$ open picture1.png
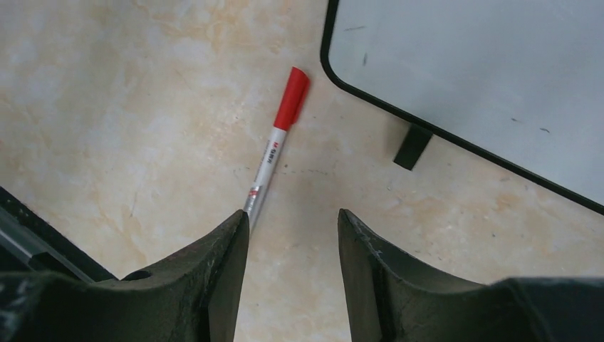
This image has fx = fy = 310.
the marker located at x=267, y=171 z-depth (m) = 0.214
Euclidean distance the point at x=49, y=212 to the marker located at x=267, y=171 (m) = 0.193
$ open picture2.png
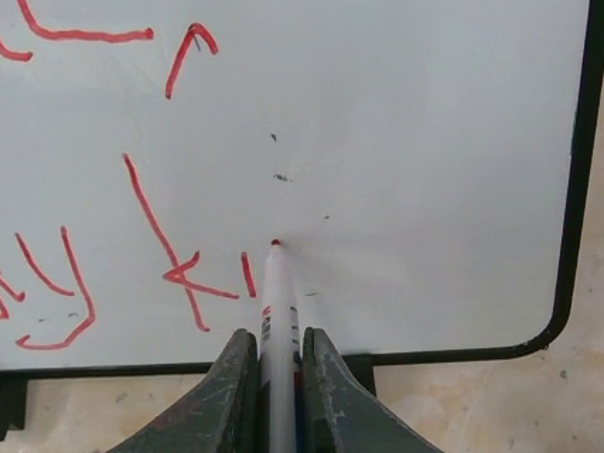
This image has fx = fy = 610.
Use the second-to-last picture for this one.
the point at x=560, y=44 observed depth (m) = 0.116
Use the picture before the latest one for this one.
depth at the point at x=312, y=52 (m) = 0.212
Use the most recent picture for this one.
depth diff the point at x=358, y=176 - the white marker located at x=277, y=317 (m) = 0.046
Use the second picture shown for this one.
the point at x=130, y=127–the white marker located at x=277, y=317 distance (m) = 0.081
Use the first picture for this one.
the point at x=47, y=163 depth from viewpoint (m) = 0.252
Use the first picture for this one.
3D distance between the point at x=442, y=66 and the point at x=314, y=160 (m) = 0.099
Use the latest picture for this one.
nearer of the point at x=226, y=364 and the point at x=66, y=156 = point at x=226, y=364
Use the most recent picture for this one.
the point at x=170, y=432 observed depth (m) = 0.085
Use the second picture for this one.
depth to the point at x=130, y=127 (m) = 0.191
